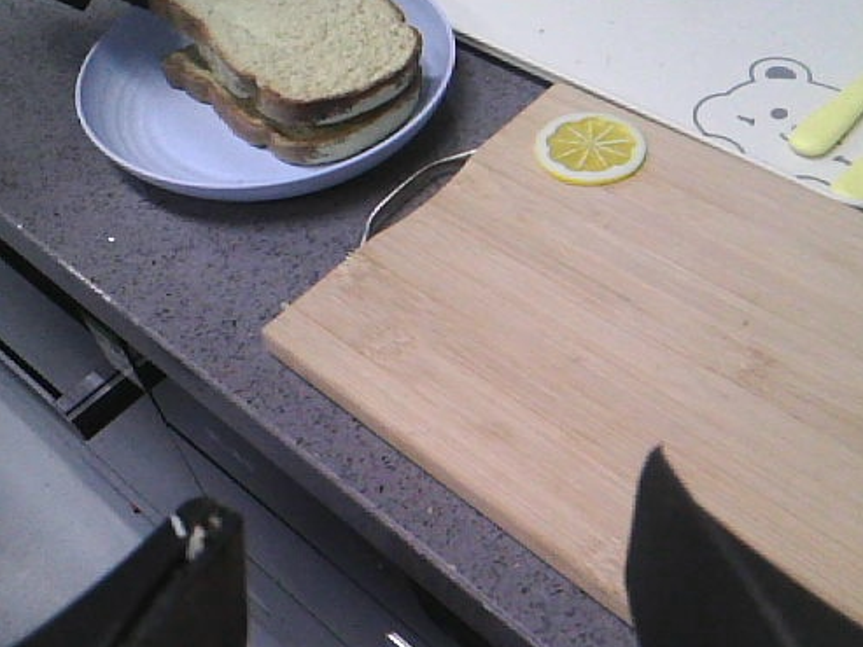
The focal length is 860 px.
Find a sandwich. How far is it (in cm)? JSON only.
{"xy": [303, 55], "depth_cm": 47.3}
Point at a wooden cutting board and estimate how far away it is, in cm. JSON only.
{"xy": [533, 331], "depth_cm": 39.1}
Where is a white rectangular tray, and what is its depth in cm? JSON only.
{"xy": [720, 28], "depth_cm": 55.0}
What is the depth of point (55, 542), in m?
1.309
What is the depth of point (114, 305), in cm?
44.0
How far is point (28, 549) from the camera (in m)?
1.306
